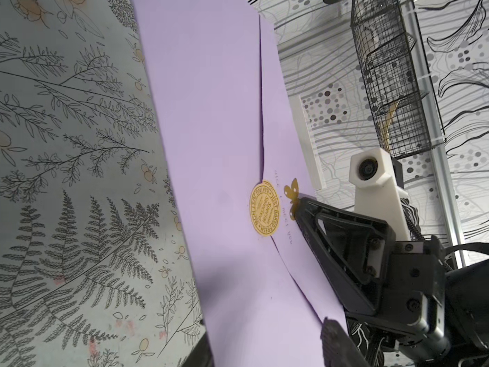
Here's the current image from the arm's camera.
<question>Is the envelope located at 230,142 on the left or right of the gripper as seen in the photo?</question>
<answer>Left.</answer>
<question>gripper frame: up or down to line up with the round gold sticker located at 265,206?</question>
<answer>Up.</answer>
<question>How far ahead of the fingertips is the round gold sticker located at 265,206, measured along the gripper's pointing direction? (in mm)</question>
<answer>47 mm.</answer>
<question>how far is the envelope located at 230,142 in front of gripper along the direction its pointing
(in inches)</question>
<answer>1.5 in.</answer>
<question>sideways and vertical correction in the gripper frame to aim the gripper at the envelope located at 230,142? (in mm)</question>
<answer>17 mm to the left, 62 mm up.</answer>
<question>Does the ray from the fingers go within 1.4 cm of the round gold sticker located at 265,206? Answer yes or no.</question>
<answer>No.</answer>
